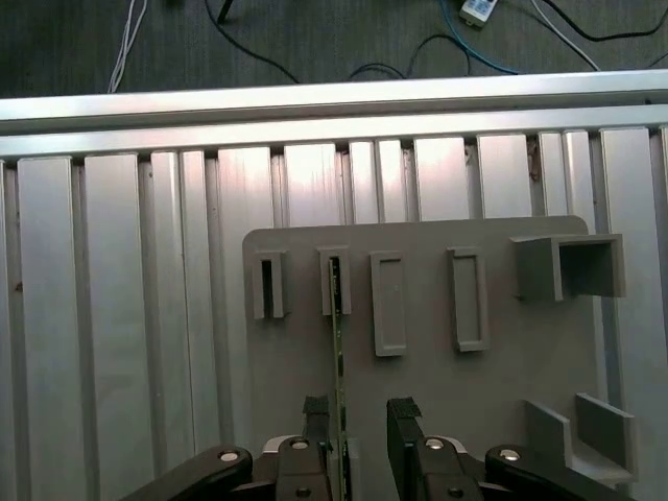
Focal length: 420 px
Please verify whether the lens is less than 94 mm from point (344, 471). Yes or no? No
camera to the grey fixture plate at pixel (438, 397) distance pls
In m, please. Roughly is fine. Close to 0.24 m.
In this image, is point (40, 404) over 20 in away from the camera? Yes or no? No
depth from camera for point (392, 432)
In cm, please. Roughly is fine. Approximately 14 cm.
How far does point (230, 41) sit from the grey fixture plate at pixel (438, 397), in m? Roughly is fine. It's about 1.13 m.
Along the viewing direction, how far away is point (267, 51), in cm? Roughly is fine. About 110 cm from the camera.
